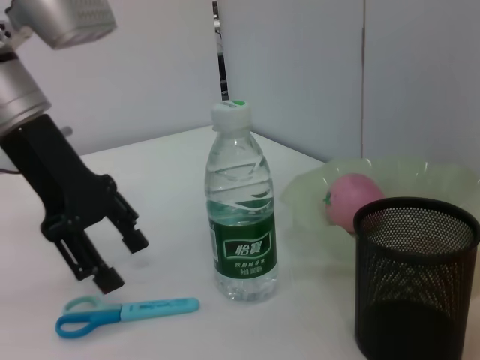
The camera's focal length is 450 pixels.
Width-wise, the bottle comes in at 5.6 cm.
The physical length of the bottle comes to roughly 18.1 cm.
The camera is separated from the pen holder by 36.0 cm.
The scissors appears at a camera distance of 40.3 cm.
